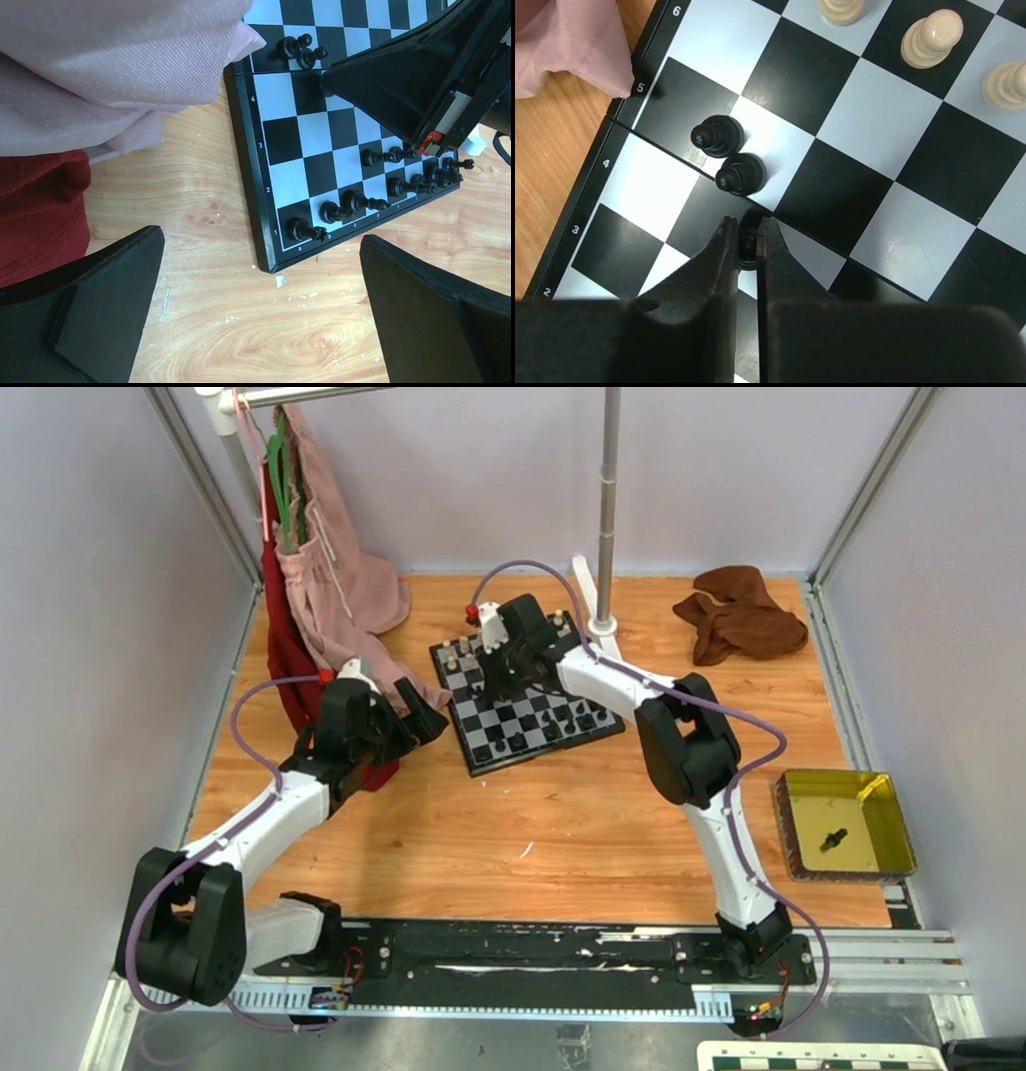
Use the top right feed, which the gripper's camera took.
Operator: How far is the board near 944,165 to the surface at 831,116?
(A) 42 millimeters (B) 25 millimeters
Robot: A
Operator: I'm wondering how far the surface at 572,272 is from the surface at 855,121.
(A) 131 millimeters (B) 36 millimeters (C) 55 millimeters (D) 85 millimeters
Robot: A
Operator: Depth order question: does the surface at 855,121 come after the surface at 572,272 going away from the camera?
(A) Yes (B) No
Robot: B
